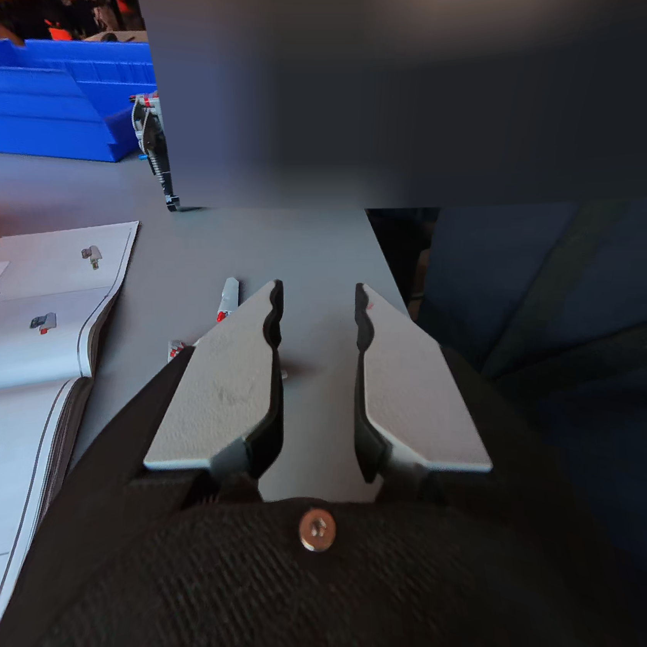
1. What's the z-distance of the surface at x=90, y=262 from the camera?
Roughly 27.5 centimetres.
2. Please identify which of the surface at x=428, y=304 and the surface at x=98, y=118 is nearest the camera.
The surface at x=428, y=304.
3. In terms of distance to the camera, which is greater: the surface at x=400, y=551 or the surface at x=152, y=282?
The surface at x=152, y=282.
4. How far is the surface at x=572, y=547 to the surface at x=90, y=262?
Roughly 34.9 centimetres.
